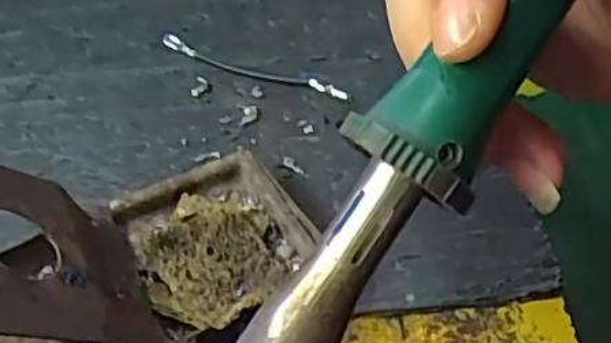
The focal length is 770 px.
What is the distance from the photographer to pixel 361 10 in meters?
0.403

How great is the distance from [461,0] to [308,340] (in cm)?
7.8

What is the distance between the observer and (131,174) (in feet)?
1.119

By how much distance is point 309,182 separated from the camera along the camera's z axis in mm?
333

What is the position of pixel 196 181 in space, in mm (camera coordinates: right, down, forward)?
(-44, 4, 312)

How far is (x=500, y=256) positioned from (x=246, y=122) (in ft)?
0.427

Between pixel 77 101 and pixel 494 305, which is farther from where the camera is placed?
pixel 77 101

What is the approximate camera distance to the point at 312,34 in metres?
0.394

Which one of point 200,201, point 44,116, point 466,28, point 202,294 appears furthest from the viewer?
point 44,116

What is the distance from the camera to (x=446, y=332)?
279mm

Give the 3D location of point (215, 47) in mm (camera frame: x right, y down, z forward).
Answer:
(-45, -63, 390)

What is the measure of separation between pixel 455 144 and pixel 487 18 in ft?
0.087

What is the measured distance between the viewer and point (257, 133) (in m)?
0.352

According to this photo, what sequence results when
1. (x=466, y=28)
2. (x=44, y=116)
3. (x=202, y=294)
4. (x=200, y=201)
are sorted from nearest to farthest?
(x=466, y=28)
(x=202, y=294)
(x=200, y=201)
(x=44, y=116)

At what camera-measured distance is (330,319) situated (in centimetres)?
16.7

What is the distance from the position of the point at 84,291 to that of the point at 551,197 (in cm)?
13.6

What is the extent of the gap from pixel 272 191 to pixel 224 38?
0.119 metres

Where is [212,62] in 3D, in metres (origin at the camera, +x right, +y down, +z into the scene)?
(-0.046, -0.054, 0.385)

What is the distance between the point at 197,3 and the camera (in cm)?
41.1

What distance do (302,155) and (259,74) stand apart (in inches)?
2.25

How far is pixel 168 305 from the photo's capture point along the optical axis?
0.267m

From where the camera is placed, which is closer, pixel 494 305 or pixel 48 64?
pixel 494 305

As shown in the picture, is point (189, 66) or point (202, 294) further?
point (189, 66)
